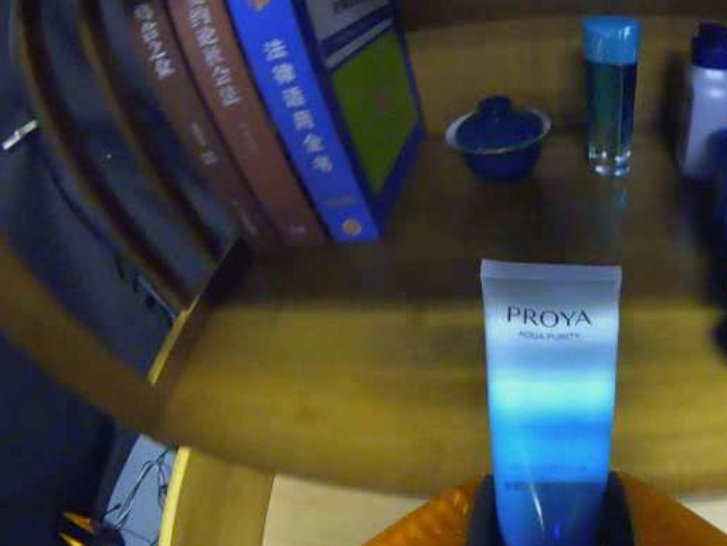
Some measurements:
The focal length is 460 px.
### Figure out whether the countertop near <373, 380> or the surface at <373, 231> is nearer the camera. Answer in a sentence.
Of the surface at <373, 231> and the countertop near <373, 380>, nearest the camera position is the countertop near <373, 380>.

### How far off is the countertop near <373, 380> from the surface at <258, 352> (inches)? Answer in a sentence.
The Euclidean distance from the surface at <258, 352> to the countertop near <373, 380> measures 3.8 inches.

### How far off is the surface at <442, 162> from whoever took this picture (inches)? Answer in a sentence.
The surface at <442, 162> is at a depth of 16.3 inches.

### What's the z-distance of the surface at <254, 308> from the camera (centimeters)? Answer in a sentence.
The surface at <254, 308> has a depth from the camera of 35.2 centimeters.

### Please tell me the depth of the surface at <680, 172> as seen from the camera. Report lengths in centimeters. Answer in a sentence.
Seen from the camera, the surface at <680, 172> lies at a depth of 29.8 centimeters.

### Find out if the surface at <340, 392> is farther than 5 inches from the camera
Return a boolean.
True

